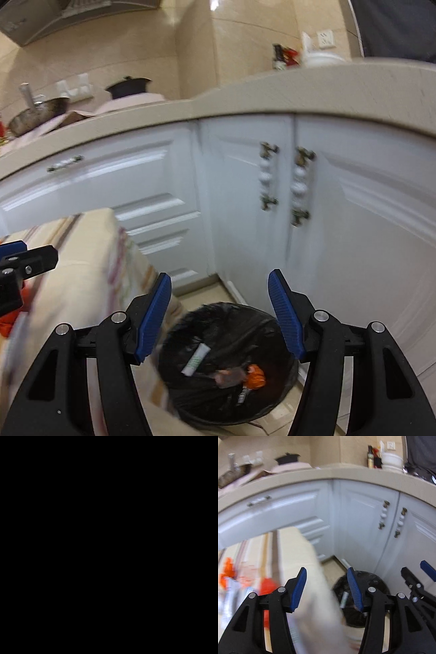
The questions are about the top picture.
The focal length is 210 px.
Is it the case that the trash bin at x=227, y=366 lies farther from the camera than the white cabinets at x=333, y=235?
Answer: Yep
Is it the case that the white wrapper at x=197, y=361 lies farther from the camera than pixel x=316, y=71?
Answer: Yep
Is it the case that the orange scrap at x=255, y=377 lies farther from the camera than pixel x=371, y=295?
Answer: Yep
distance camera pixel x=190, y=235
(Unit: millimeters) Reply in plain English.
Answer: Pixel x=190, y=235 sits 754 mm from the camera.
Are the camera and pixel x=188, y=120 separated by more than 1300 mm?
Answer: Nope
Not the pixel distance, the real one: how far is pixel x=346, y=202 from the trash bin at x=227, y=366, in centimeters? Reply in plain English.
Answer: Straight-line distance, pixel x=346, y=202 to the trash bin at x=227, y=366: 39.7 cm.
